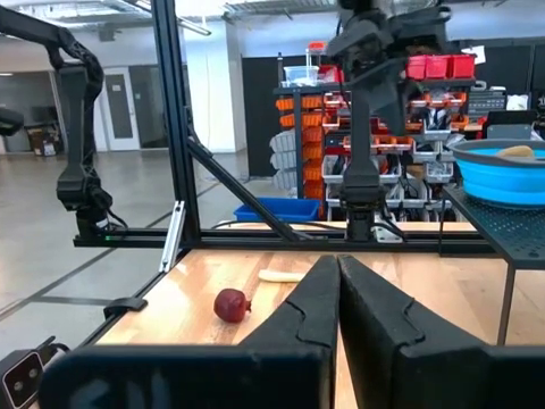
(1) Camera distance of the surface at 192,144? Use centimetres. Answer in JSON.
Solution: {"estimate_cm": 73.8}
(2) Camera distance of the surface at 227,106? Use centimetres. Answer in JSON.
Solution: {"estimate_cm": 523.0}
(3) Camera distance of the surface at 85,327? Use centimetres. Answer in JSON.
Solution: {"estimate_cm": 198.9}
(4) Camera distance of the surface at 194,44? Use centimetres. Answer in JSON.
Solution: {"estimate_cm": 511.1}
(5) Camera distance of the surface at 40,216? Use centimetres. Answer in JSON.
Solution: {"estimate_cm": 404.1}
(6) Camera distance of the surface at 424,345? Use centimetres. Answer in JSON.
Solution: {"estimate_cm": 5.4}
